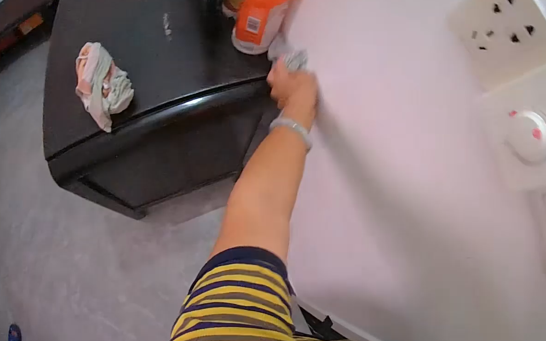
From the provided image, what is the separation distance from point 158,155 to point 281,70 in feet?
1.25

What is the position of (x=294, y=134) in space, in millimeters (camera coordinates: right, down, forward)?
(28, -50, 392)

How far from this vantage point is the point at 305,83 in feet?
1.48

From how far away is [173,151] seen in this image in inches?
26.87

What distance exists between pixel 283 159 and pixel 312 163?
230 mm

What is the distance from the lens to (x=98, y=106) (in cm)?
41.4

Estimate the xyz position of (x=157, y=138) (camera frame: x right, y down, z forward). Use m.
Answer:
(-0.268, -0.079, 0.616)

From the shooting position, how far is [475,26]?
16.6 centimetres

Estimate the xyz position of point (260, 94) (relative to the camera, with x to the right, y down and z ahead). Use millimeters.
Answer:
(-31, -159, 584)

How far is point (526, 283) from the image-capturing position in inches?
6.75

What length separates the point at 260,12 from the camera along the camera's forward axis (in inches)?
17.30

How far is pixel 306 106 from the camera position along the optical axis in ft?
1.49

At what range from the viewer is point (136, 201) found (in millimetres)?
795

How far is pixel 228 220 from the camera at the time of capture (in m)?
0.30
